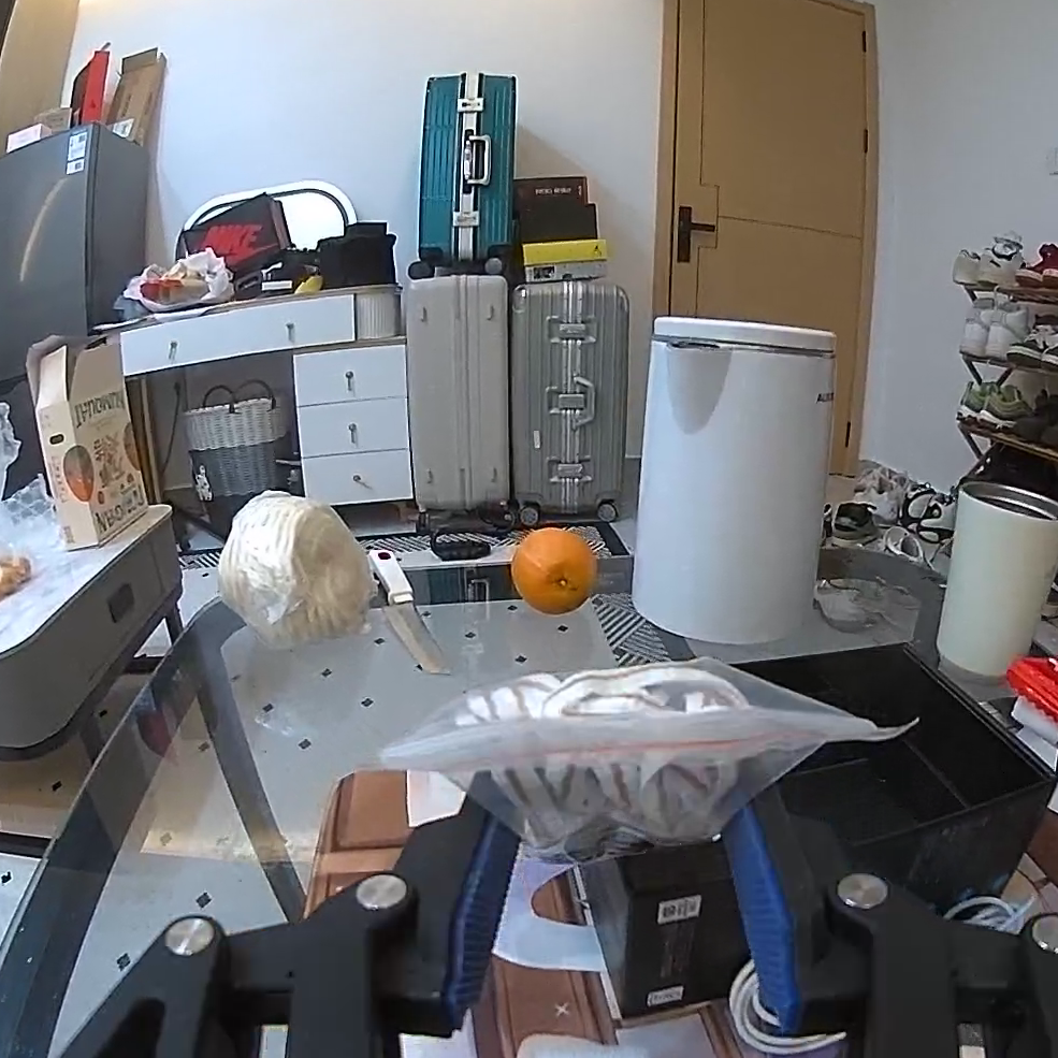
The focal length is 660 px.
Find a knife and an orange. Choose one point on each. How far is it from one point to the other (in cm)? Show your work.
Knife: at (399, 591), depth: about 50.9 cm
Orange: at (553, 566), depth: about 46.9 cm
Offset in the image plane: about 13.2 cm
Depth offset = 50.9 - 46.9 = 4.0 cm
Straight-line distance = sqrt(offset in the image plane^2 + depth offset^2) = sqrt(13.2^2 + 4.0^2) = 13.8 cm
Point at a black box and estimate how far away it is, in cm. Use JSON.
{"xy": [667, 921], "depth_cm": 17.8}
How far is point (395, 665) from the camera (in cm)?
42.0
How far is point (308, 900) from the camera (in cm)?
23.5
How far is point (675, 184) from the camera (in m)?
2.08
